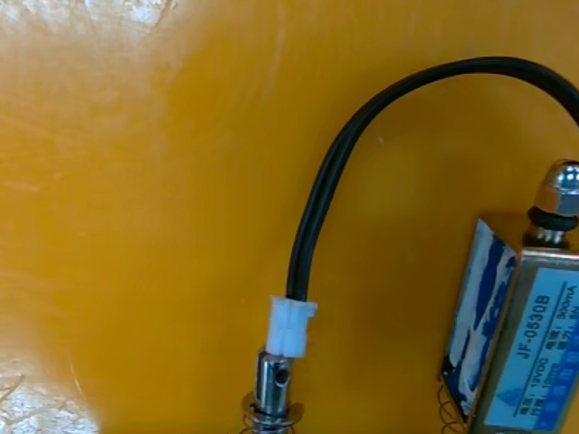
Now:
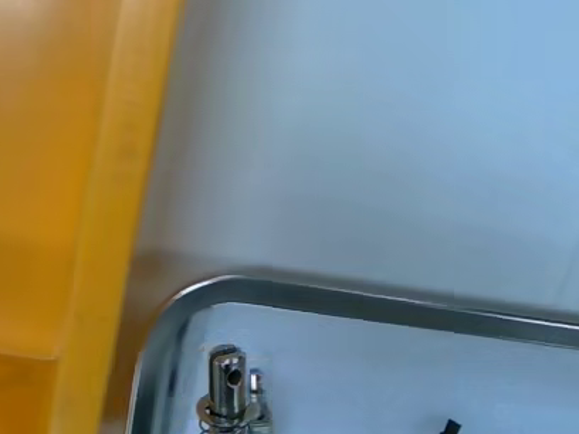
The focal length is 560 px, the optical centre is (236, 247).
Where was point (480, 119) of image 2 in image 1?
out of view
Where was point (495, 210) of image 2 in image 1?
out of view
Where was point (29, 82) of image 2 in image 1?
out of view
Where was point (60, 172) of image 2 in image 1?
out of view
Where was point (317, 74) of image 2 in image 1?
out of view
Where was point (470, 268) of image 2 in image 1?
out of view
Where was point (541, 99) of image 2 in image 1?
out of view
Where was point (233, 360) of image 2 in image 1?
moved
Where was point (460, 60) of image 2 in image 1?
out of view
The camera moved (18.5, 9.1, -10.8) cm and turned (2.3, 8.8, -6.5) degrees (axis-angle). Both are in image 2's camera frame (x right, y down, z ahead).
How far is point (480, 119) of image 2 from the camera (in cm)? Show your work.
Match in image 1: out of view, so can't triangulate
Estimated depth ≈ 23.9 cm
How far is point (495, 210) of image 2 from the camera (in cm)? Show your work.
Match in image 1: out of view, so can't triangulate
Estimated depth ≈ 25.2 cm
